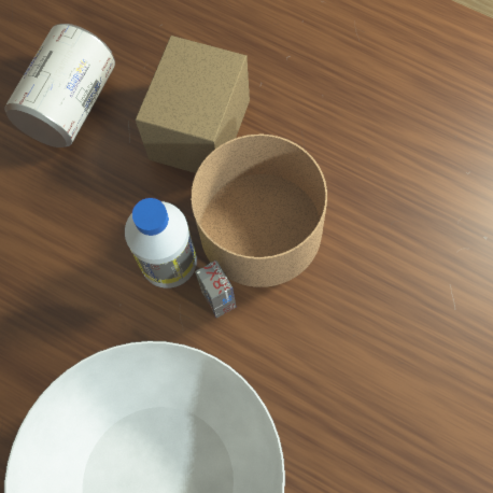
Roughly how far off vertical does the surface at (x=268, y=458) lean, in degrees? 32
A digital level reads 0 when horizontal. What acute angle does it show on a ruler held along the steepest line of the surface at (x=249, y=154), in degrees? 90
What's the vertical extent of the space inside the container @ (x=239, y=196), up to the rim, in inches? 3.3
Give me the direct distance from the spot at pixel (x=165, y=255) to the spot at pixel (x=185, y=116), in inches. 5.6
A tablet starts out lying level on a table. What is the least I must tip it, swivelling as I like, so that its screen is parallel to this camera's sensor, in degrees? 20
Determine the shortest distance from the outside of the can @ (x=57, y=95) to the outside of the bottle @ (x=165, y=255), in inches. 5.1
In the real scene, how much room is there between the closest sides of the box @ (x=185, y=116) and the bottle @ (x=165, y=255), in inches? 2.9
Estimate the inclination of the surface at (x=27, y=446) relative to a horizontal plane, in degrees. 77
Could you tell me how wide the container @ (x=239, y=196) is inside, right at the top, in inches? 4.8
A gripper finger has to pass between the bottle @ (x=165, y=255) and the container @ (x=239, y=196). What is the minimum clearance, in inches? 0.3
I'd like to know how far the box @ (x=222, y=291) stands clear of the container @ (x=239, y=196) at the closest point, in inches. 0.3
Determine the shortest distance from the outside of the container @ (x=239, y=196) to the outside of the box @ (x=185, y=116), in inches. 0.3
